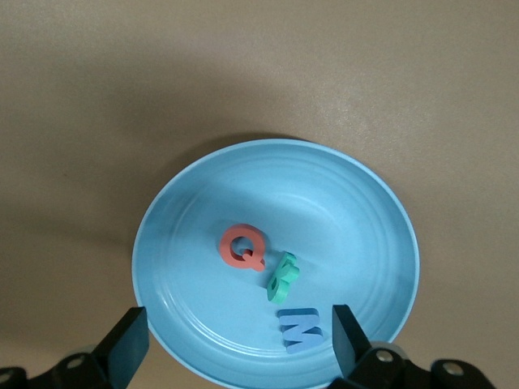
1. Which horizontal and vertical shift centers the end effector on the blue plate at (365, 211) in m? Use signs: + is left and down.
-0.084, -0.043
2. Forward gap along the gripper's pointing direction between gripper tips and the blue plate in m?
0.058
